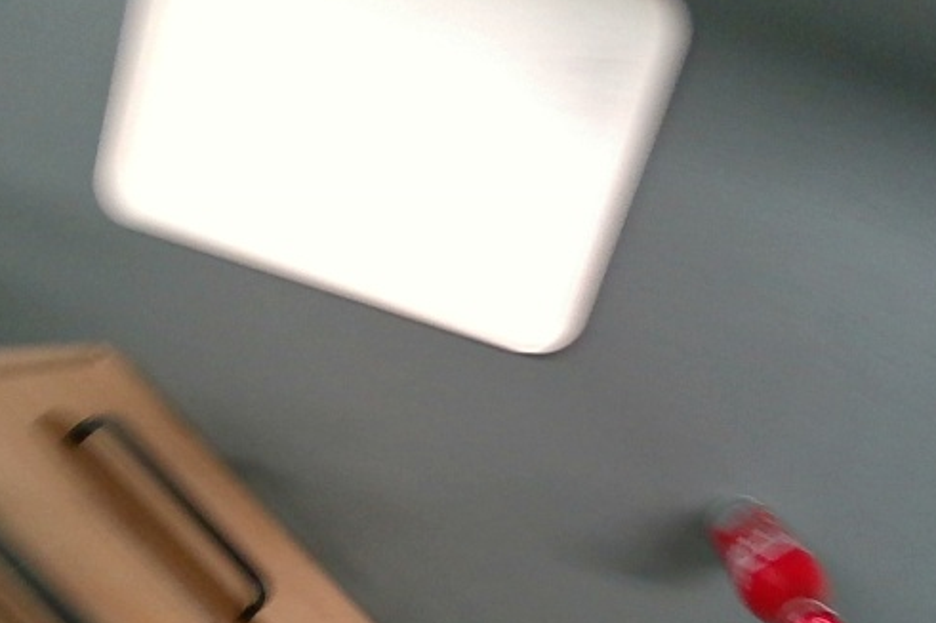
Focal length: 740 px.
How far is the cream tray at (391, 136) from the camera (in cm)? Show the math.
Actual size ~ 40.3 cm
Edges: (124, 18), (637, 184)
Apparent size = sqrt((637 - 124)**2 + (184 - 18)**2) = 539 px
Depth = focal length * actual size / apparent size = 740 * 40.3 / 539 = 55.3 cm
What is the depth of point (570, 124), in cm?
52.5
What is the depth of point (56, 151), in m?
0.57
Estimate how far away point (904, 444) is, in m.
0.54
